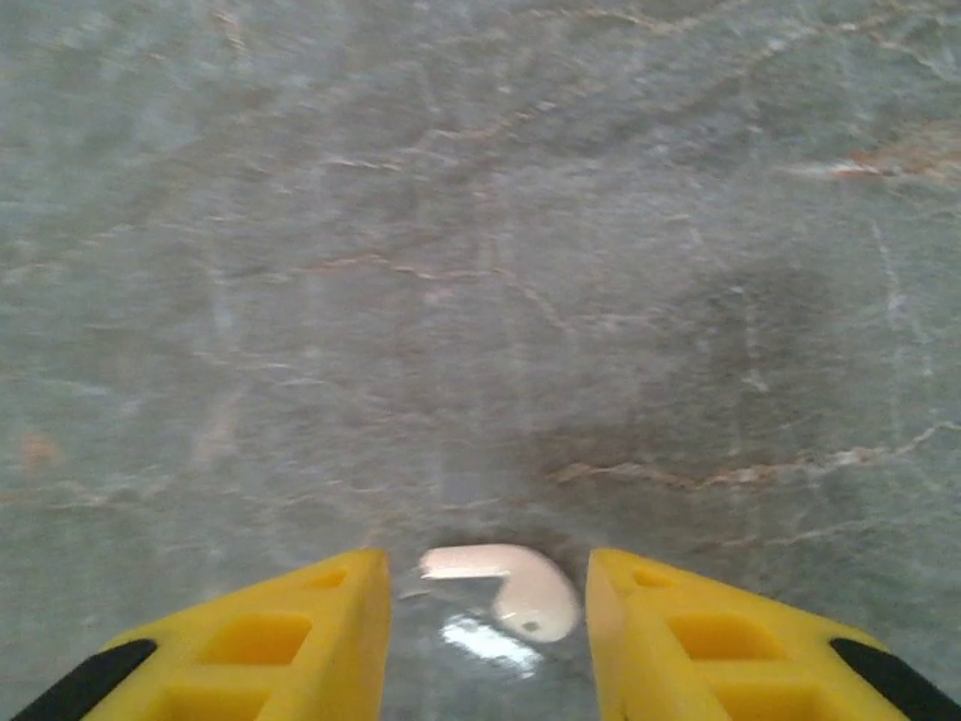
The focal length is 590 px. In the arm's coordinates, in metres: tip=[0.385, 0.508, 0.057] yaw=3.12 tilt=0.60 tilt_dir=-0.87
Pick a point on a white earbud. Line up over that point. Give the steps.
White earbud: pixel (533, 588)
Spot straight below the gripper: (546, 526)
Error right in the picture ≈ -0.001 m
Error up in the picture ≈ -0.011 m
Picture right, in the arm's axes = (cos(yaw), sin(yaw)) = (cos(3.12), sin(3.12)) = (-1.000, 0.022)
Picture up, in the arm's axes = (-sin(yaw), cos(yaw)) = (-0.022, -1.000)
Move = error right × picture right + error up × picture up = -0.001 × (-1.000, 0.022) + (-0.011) × (-0.022, -1.000) = (0.001, 0.011) m
Target = tip + move = (0.385, 0.508) + (0.001, 0.011) = (0.386, 0.519) m
Distance to move = √(0.001² + 0.011²) = 0.011 m
Lined up before moving (within 0.02 m)? 0.011 < 0.02, so yes
